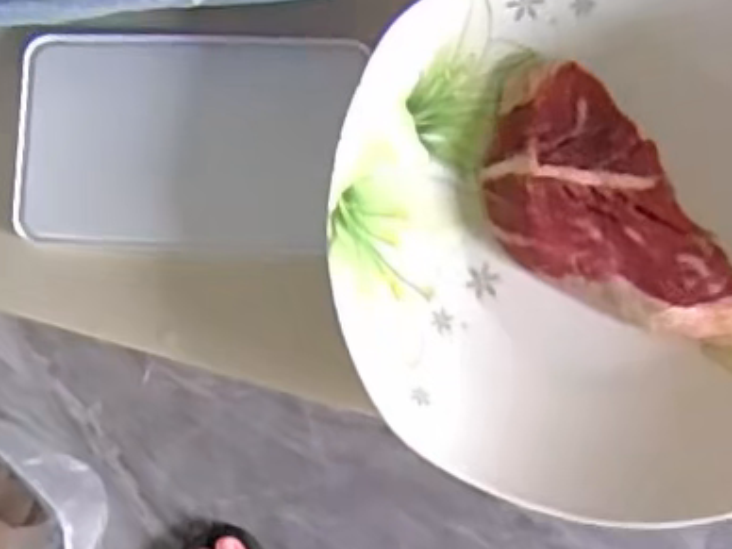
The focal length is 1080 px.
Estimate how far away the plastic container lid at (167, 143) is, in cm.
41.4
